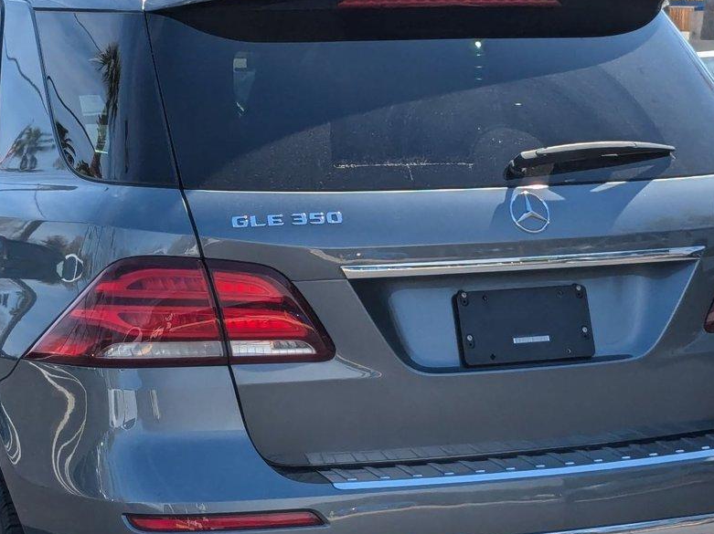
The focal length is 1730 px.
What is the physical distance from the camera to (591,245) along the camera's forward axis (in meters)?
3.72

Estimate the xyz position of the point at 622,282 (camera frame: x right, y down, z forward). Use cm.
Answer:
(57, 3, 379)

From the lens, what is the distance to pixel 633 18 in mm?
4164

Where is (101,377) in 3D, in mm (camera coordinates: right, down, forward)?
(-517, 223, 3476)

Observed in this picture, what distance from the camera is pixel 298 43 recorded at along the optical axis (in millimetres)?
3765

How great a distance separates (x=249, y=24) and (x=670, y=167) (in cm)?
100

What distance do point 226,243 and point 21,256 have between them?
58 cm

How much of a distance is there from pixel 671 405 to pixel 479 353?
48 centimetres

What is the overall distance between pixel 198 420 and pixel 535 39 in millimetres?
1225

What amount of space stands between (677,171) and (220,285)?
3.71 feet

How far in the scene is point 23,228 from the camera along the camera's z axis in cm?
383

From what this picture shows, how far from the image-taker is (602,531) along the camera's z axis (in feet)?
11.9

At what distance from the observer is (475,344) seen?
11.9 ft

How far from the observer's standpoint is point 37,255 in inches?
147

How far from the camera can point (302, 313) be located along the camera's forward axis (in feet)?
11.5

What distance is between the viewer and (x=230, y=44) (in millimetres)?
3738

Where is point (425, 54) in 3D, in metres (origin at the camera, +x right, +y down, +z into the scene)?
(0.15, -0.47, 3.84)

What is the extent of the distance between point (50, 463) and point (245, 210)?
0.67m
